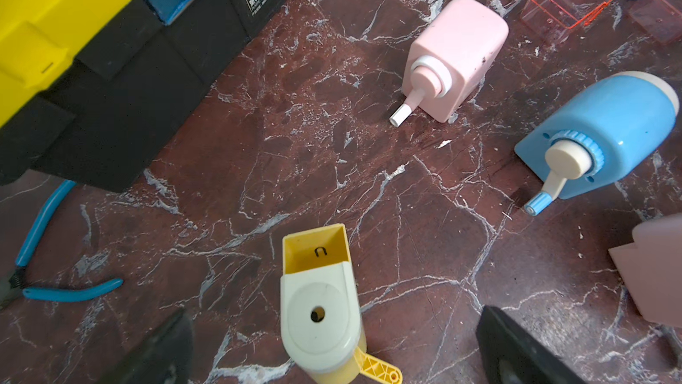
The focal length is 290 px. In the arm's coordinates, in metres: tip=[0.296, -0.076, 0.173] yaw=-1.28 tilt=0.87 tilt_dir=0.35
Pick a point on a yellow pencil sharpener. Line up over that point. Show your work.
Yellow pencil sharpener: pixel (320, 291)
Spot straight below the gripper: (345, 304)
Offset right in the picture ≈ -0.015 m
Offset up in the picture ≈ 0.007 m
Picture right, in the arm's axes = (cos(yaw), sin(yaw)) = (cos(-1.28), sin(-1.28)) = (0.287, -0.958)
Picture up, in the arm's axes = (-sin(yaw), cos(yaw)) = (0.958, 0.287)
Move = offset right × picture right + offset up × picture up = -0.015 × (0.287, -0.958) + 0.007 × (0.958, 0.287) = (0.002, 0.016) m
New position = tip + move = (0.296, -0.076) + (0.002, 0.016) = (0.298, -0.060) m
Length of the move = √(0.002² + 0.016²) = 0.016 m
Already lined up (within 0.02 m)? 0.016 < 0.02, so yes
